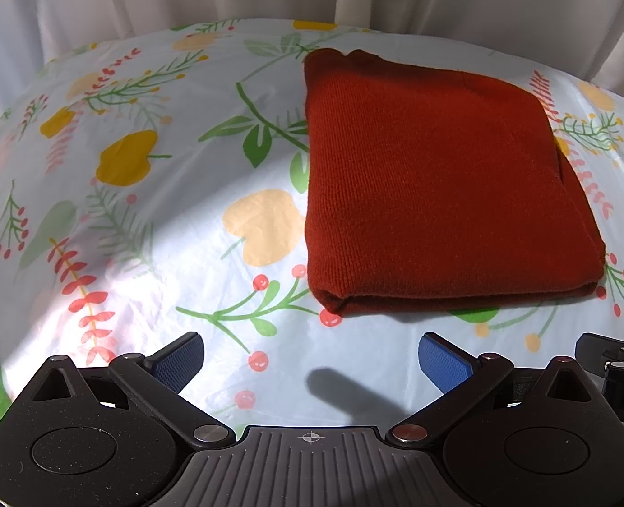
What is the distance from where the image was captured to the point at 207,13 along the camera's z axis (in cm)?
43.8

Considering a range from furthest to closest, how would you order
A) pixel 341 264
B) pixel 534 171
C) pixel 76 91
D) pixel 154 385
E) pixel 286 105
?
pixel 76 91 → pixel 286 105 → pixel 534 171 → pixel 341 264 → pixel 154 385

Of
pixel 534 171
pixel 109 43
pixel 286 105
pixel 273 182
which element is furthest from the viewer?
pixel 109 43

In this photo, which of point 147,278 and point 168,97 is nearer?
point 147,278

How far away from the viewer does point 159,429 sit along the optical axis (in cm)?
6.2

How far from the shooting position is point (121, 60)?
402 mm

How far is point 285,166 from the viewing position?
0.287 metres

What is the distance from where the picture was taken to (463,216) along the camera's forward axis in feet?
0.647

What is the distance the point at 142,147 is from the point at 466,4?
0.507m

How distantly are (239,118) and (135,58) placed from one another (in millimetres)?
258

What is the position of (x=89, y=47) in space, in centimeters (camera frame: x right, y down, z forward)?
(-41.0, -38.3, 44.2)

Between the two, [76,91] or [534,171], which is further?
[76,91]

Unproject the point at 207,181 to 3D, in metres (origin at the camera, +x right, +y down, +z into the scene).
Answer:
(-0.090, -0.062, 0.281)

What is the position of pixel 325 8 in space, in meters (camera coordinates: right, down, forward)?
(0.020, -0.376, 0.426)

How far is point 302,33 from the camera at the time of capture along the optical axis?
1.311 ft

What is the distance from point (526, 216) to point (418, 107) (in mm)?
121

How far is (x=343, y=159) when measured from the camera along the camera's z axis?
0.212 meters

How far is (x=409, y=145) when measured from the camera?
0.725 feet

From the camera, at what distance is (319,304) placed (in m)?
0.227

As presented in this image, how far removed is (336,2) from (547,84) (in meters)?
0.340

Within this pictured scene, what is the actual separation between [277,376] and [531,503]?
7.14 inches

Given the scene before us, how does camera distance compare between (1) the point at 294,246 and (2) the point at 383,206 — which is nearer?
(2) the point at 383,206

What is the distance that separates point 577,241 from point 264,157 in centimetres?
26.4
